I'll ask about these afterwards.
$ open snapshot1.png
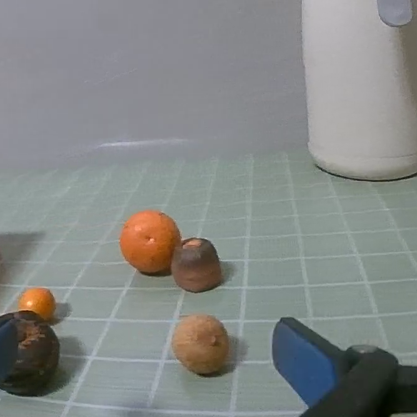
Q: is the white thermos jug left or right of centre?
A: right
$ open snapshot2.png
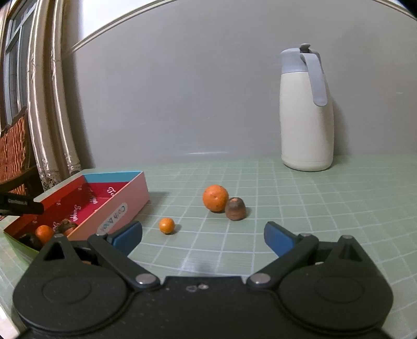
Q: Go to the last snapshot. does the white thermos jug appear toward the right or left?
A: right
